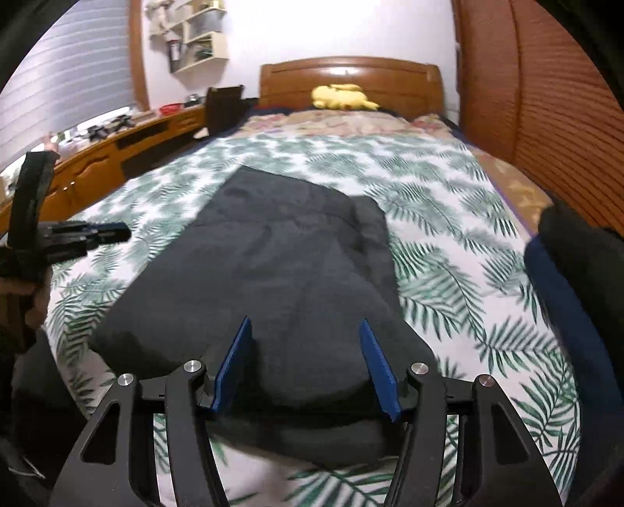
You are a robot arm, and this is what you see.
<question>is the point at (172, 258) more distant from the lens than the point at (455, 364)
(Y/N)</question>
<answer>Y</answer>
<question>What's the depth of the point at (432, 98) in this frame in centimetres?</question>
<answer>The point at (432, 98) sits about 133.7 cm away.</answer>
<question>From the camera, how far is the point at (401, 201) in centimetres?</question>
<answer>It's 41.3 cm away.</answer>
<question>The point at (153, 111) — depth in centimetres?</question>
<answer>That's 148.2 cm.</answer>
<question>What's the depth of the point at (455, 349) in this frame in centimetres?</question>
<answer>Maybe 17.5 cm.</answer>
